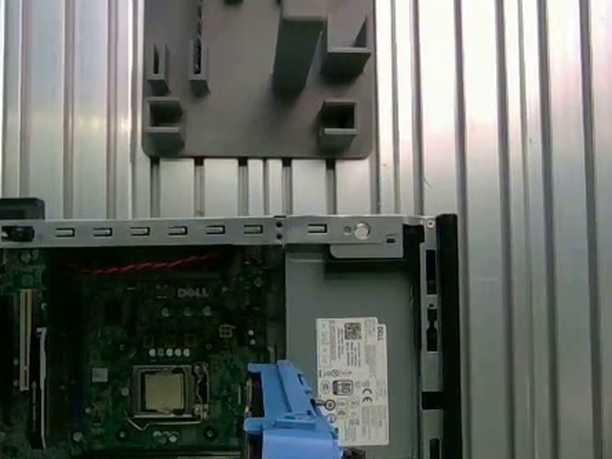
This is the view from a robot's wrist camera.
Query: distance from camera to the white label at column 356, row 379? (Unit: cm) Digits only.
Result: 33.0
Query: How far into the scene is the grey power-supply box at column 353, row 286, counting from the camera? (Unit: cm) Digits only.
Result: 33.6
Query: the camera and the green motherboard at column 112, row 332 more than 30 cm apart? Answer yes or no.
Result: yes
